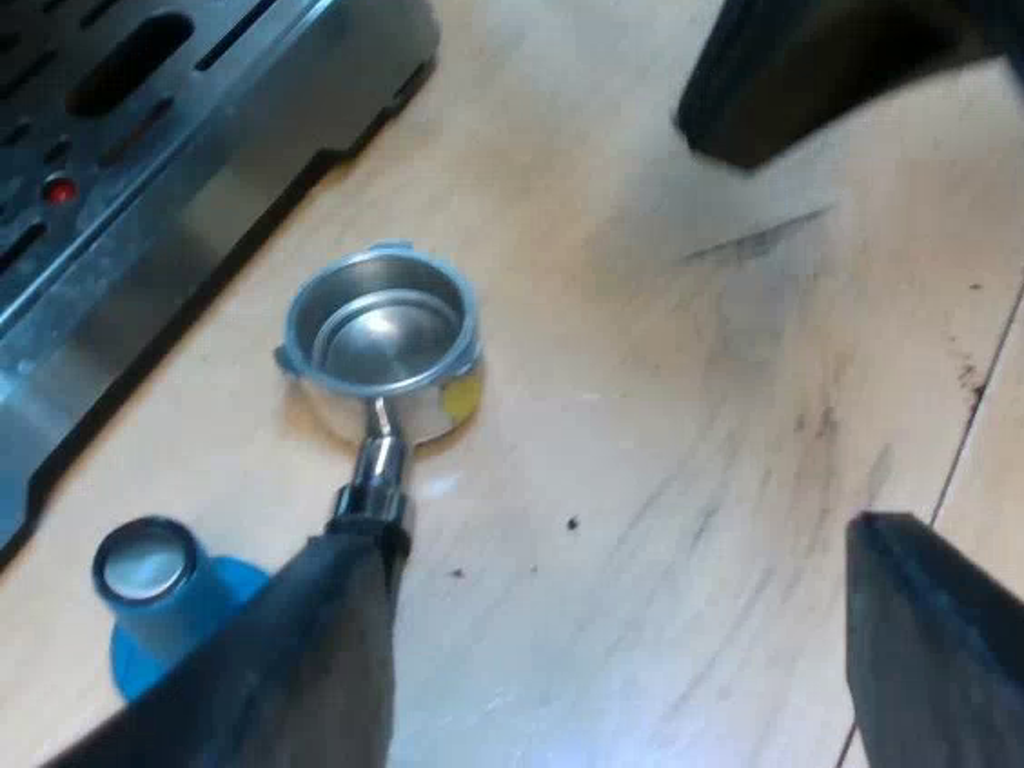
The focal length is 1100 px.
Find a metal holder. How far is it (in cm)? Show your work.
Pixel: (382, 338)
Edges: (285, 335), (457, 426)
Apparent size = sqrt((457 - 285)^2 + (426 - 335)^2) = 195 px
Real size: about 6.1 cm
Distance = focal length * real size / apparent size = 1100 * 6.1 / 195 = 34.4 cm
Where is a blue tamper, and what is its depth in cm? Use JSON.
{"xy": [155, 596], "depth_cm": 25.8}
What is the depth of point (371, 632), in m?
0.109
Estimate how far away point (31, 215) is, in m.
0.332
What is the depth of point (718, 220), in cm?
42.2
